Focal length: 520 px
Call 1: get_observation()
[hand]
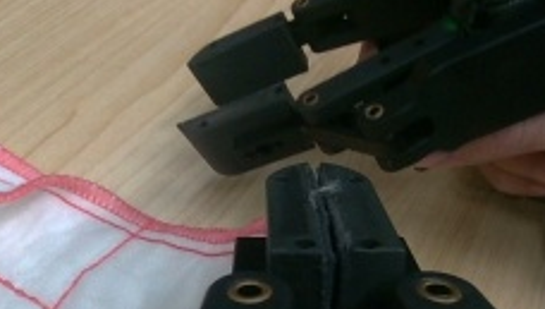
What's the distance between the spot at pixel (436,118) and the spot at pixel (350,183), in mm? 50 millimeters
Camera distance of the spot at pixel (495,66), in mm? 133 millimeters
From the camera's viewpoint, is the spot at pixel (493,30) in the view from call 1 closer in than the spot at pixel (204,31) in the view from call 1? yep
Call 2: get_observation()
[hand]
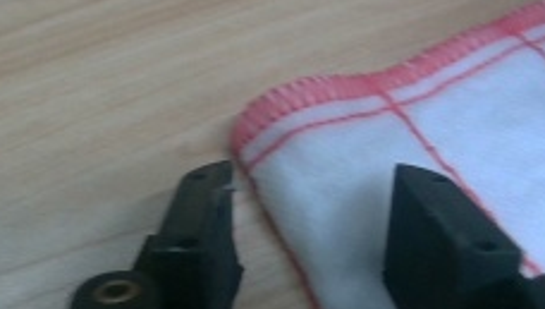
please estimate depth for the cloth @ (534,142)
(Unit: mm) 116 millimeters
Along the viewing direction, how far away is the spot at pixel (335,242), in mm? 96 millimeters
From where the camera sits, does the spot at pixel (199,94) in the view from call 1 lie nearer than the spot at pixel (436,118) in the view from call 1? nope
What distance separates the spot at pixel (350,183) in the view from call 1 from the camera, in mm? 101 millimeters
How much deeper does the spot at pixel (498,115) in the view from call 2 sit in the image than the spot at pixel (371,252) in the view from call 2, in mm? 26 millimeters
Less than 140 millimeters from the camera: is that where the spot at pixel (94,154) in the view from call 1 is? nope
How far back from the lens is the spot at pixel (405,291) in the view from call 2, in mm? 85 millimeters
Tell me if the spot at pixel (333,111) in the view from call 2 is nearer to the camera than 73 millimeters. nope
